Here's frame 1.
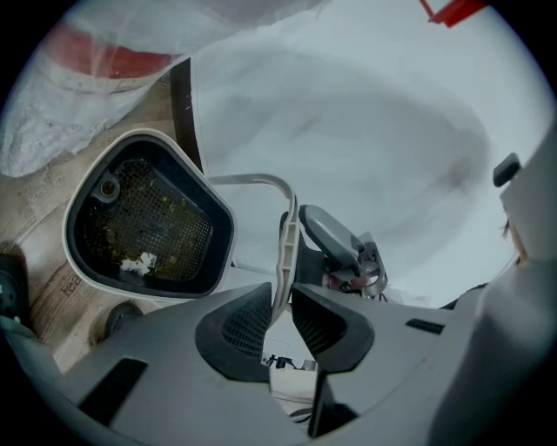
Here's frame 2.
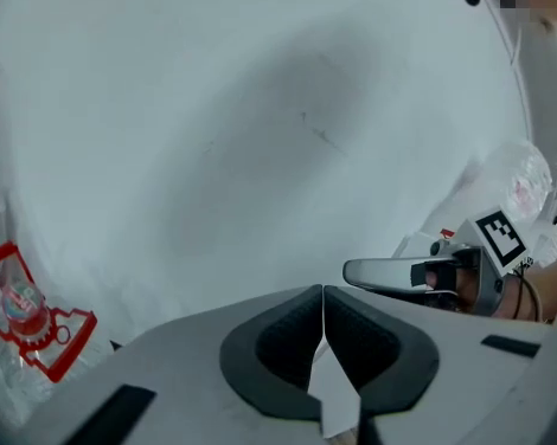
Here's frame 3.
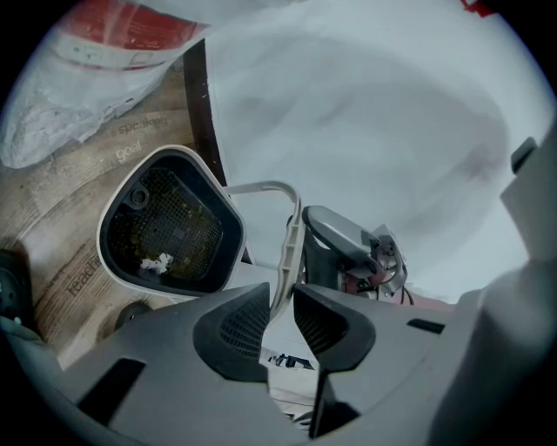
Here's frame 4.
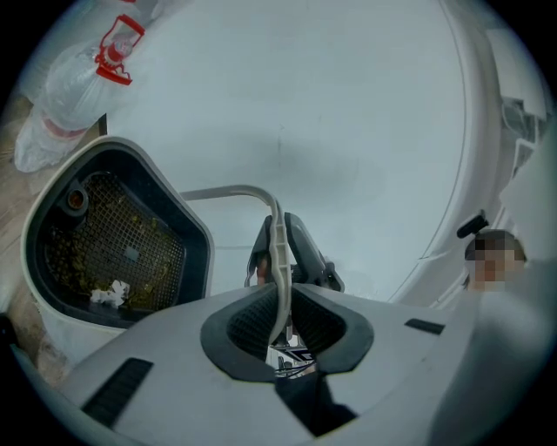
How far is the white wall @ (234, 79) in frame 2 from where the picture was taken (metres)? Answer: around 0.257 metres
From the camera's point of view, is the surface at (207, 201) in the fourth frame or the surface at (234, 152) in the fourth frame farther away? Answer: the surface at (207, 201) in the fourth frame
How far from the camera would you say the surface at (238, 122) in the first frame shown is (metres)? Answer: around 0.255 metres
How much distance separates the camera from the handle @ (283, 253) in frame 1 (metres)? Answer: around 0.117 metres
